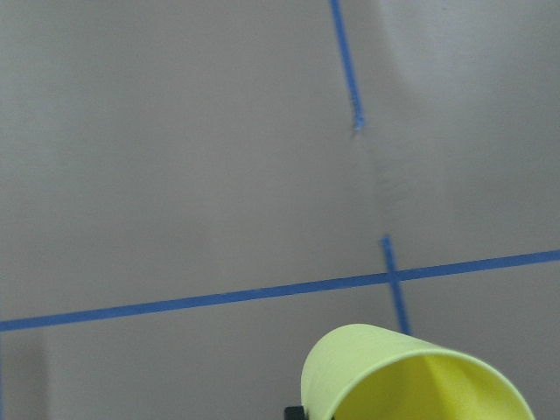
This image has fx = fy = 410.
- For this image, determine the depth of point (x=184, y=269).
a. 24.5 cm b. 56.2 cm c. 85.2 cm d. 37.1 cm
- d. 37.1 cm
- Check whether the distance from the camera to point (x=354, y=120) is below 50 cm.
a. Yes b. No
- a. Yes
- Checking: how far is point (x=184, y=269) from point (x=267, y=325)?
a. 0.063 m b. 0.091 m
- b. 0.091 m
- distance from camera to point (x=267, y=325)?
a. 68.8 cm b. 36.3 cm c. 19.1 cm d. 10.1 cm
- b. 36.3 cm
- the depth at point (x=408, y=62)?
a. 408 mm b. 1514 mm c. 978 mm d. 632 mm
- a. 408 mm
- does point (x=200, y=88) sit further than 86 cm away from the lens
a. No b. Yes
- a. No
